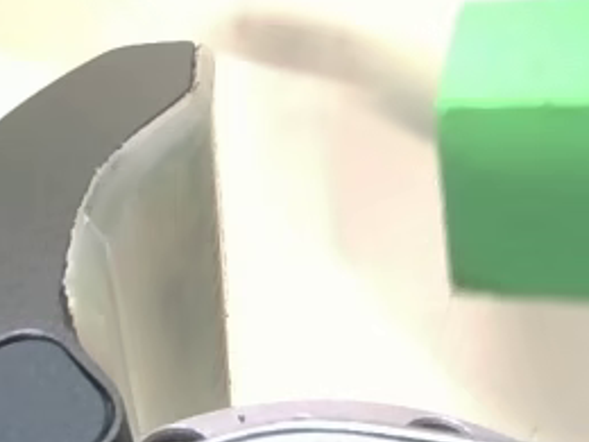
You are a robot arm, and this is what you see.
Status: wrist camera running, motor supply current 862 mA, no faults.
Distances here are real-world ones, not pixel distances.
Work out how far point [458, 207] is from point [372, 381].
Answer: 4.0 in
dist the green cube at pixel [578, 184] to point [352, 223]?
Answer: 2.9 in
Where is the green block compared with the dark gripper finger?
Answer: The green block is to the right of the gripper finger.
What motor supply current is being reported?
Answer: 862 mA
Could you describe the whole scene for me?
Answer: A dark grey gripper finger with a pale, translucent-looking inner face fills the left side, and a green block is partly in view on the right. Behind them is a bright, washed-out pale surface with a blurry greyish-tan shape near the top. A rounded, greyish part shows at the bottom edge.
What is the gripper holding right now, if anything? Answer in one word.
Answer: Nothing
